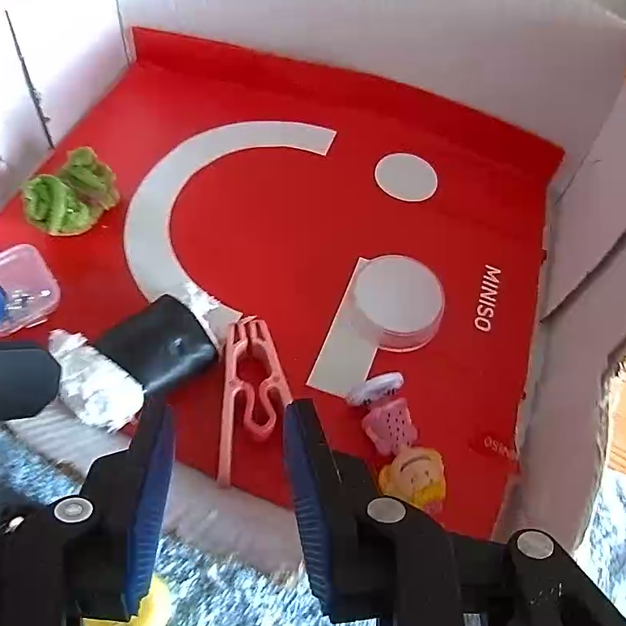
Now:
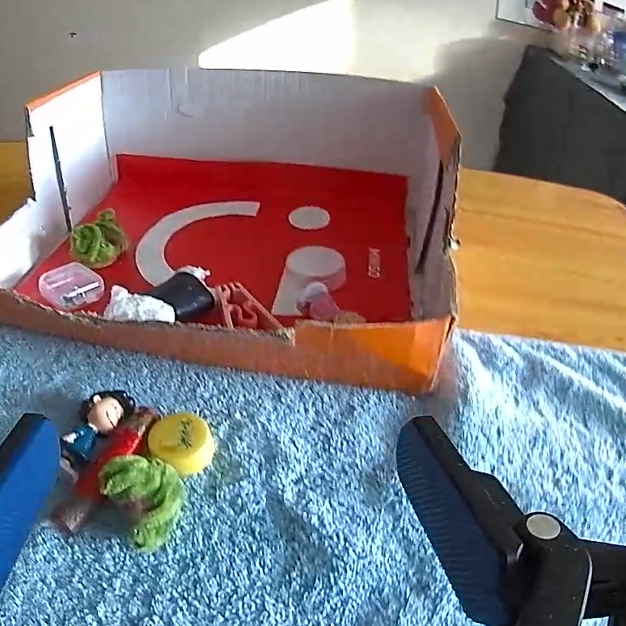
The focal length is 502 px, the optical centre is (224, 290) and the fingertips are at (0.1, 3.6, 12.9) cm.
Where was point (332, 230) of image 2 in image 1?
[435, 210]
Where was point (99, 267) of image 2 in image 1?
[64, 242]
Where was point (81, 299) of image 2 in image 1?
[22, 316]
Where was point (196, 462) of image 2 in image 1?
out of view
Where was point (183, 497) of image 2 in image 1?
out of view
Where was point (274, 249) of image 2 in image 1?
[341, 233]
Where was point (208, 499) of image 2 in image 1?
out of view
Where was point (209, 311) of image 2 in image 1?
[205, 376]
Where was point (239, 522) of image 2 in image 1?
out of view
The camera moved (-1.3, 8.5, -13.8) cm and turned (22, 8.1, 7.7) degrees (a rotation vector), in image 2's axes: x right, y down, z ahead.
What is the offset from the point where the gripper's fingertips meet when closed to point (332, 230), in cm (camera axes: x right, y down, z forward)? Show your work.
Match in image 1: (435, 210)
Lens distortion: significant, but it mostly cancels in the depth
With the camera's turn undone = (435, 210) rotated by (-22, -8.1, -7.7) degrees = (357, 382)
Parallax in y = 382 - 230 = 152 px
Pixels from centre = 382 - 290 = 92 px
Depth = (focal length · move down - pixels from centre · move ahead) / parallax = (502 · 8.5 - 92 · (-13.8)) / 152 = (4267 - (-1269.6)) / 152 = 5536.6 / 152 = 36.4 cm
Right of the camera = (x - centre x) · depth / focal length = (332 - 224) · 36.4 / 502 = 7.8 cm
Down from the camera = (y - centre y) · depth / focal length = (230 - 290) · 36.4 / 502 = -4.4 cm
From the fingertips = (right, down, depth) - fingertips = (7.8, -4.4, 36.4) - (0.1, 3.6, 12.9) = (7.7, -8.0, 23.5) cm
Between the fingers? no
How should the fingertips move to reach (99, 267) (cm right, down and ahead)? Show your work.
Match in image 1: (64, 242)
Lens distortion: small
With the camera's turn undone = (64, 242) rotated by (-22, -8.1, -7.7) degrees = (-21, 472)
Parallax in y = 472 - 267 = 205 px
Pixels from centre = 472 - 290 = 182 px
Depth = (focal length · move down - pixels from centre · move ahead) / parallax = (502 · 8.5 - 182 · (-13.8)) / 205 = (4267 - (-2511.6)) / 205 = 6778.6 / 205 = 33.1 cm
Right of the camera ≈ -8.5 cm
Down from the camera ≈ -1.6 cm
From the fingertips = (right, down, depth) - fingertips = (-8.5, -1.6, 33.1) - (0.1, 3.6, 12.9) = (-8.6, -5.2, 20.2) cm
Between the fingers? no
